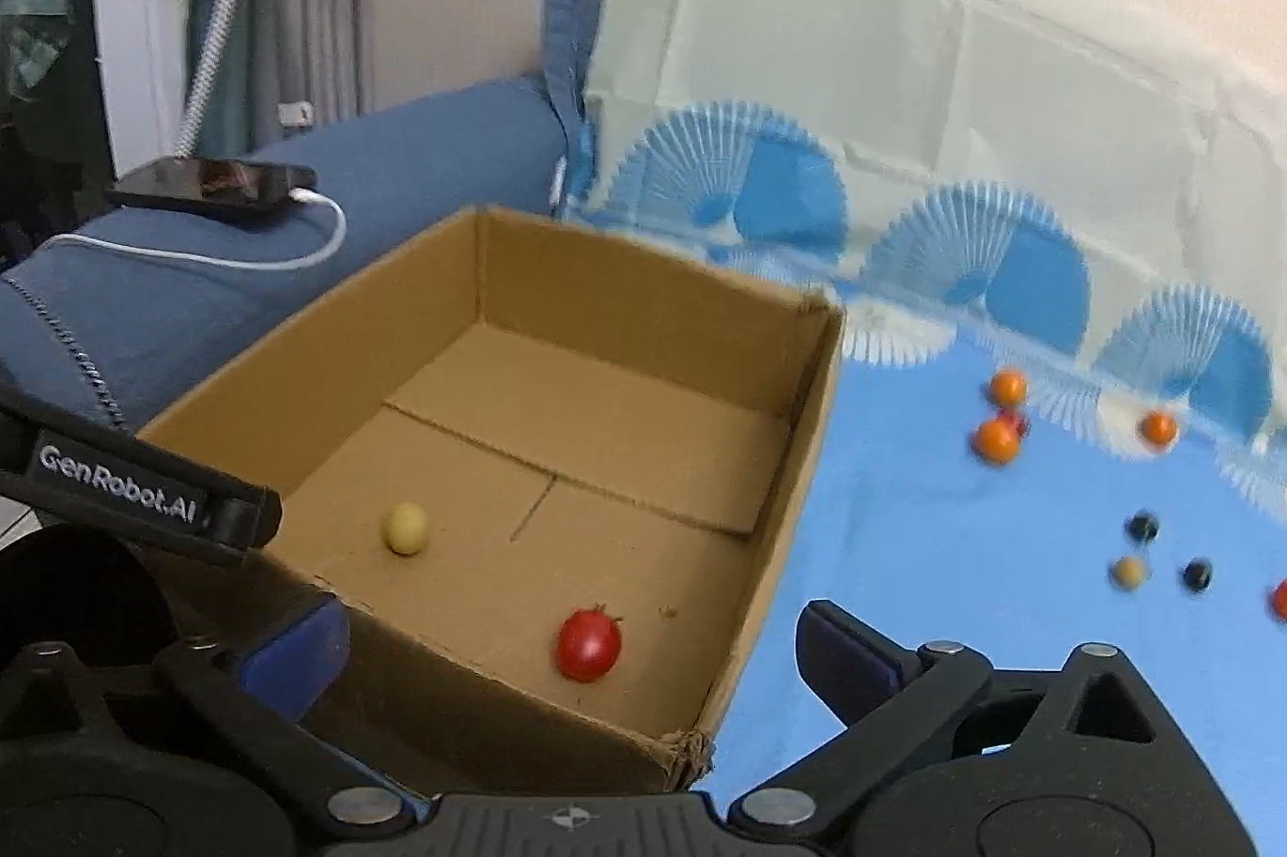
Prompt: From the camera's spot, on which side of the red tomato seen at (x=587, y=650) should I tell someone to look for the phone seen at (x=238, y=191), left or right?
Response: Left.

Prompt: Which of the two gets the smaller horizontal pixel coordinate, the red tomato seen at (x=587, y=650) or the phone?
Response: The phone.

